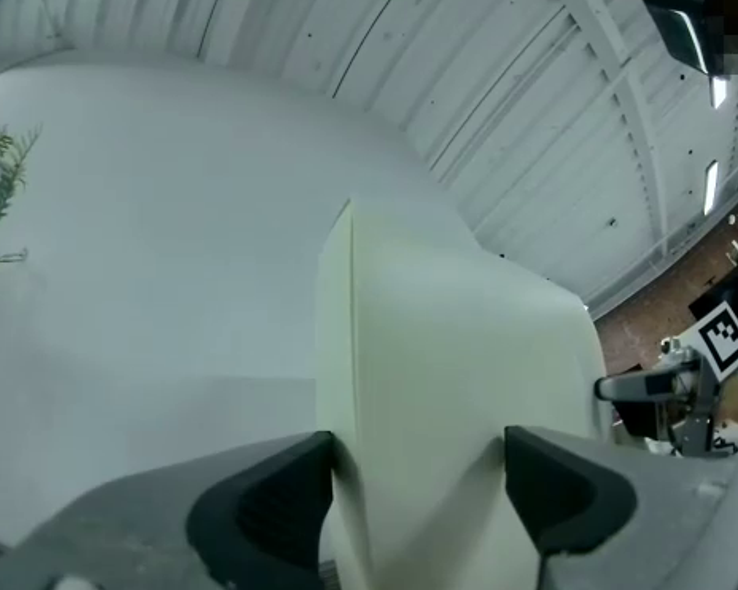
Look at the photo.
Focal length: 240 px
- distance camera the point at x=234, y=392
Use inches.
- 6.9 in.
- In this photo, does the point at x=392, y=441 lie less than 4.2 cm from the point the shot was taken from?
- No.
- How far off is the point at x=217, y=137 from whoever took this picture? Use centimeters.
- 39.7 cm.
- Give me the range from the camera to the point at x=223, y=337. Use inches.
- 7.9 in.
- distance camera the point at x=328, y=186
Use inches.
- 17.6 in.
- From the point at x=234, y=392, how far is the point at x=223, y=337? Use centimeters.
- 4.9 cm.
